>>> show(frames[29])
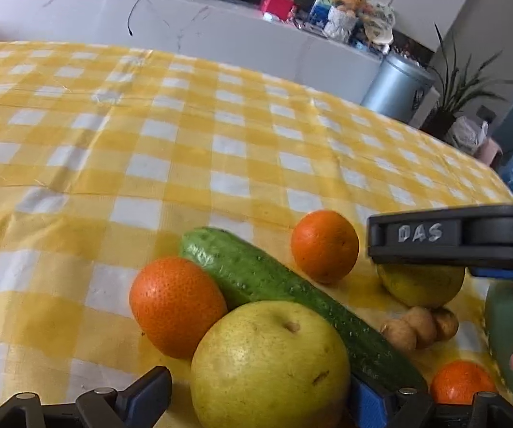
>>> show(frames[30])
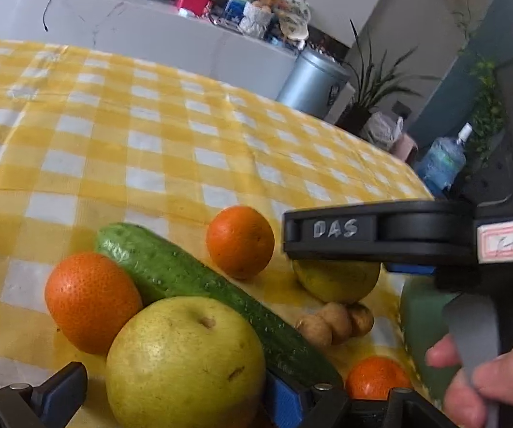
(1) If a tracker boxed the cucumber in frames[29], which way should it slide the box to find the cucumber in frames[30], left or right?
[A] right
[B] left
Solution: [B]
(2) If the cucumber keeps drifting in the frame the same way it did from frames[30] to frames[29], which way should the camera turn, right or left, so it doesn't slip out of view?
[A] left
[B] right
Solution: [B]
